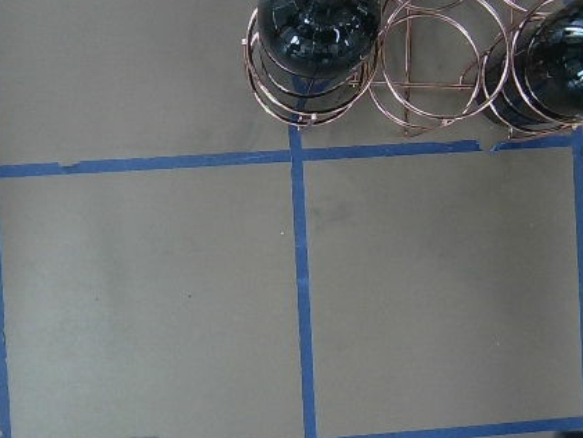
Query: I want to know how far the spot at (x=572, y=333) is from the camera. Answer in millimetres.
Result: 537 millimetres.
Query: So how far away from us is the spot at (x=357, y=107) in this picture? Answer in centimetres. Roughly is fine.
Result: 52 centimetres.
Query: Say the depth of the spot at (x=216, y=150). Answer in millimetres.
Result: 522 millimetres.
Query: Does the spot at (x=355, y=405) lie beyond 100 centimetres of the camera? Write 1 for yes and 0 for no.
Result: 0
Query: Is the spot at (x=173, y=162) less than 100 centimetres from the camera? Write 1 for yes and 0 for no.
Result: 1
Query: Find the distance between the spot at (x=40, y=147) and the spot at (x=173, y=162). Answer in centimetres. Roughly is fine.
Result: 11 centimetres.
